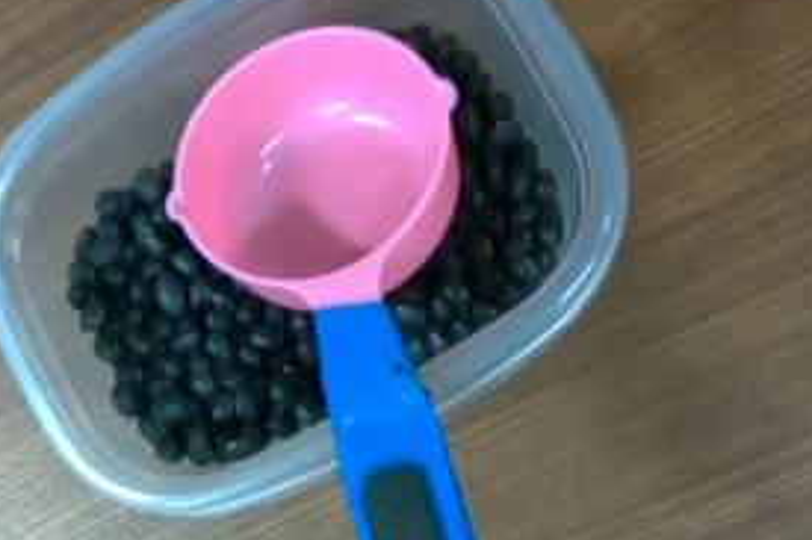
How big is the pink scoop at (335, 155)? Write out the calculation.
True span: about 7.3 cm
Edge pixels: (227, 272), (422, 62)
Apparent span = sqrt((422 - 227)^2 + (272 - 62)^2) = 287 px
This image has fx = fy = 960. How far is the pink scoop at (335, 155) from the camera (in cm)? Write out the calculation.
Distance = focal length * true span / apparent span = 960 * 7.3 / 287 = 24.4 cm
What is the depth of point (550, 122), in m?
0.245
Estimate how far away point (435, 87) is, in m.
0.238
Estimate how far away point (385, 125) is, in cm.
25.5
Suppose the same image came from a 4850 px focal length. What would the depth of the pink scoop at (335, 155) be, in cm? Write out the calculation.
Distance = focal length * true span / apparent span = 4850 * 7.3 / 287 = 123.4 cm
